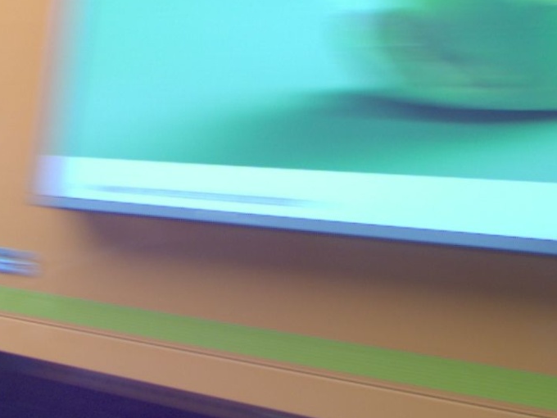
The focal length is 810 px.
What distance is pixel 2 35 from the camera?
5.13ft

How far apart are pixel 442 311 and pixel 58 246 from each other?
75cm

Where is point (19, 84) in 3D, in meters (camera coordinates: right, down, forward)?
(-0.49, -0.23, 1.51)

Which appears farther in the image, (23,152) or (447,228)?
(23,152)

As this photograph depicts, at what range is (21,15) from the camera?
4.94 ft

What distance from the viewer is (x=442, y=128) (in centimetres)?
120

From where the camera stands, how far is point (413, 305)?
138 cm

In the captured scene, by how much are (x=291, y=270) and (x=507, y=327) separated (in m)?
0.29

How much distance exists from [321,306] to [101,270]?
0.39m

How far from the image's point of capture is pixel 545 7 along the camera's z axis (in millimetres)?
1329

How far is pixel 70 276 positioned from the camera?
4.95 ft

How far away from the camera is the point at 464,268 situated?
1.16m

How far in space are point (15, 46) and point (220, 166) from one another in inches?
18.0

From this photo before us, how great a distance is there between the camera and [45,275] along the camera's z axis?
1.46 metres

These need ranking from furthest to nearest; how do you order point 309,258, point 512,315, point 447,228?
point 309,258 > point 447,228 > point 512,315

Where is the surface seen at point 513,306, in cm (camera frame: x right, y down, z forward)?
(30, 13, 116)

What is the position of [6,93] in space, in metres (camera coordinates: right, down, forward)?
(-0.53, -0.22, 1.53)

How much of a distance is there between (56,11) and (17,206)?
37 cm

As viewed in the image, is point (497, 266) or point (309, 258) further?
point (309, 258)

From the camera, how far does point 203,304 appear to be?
5.07 feet

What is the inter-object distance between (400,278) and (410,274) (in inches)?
0.7

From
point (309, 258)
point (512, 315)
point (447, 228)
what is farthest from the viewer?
point (309, 258)
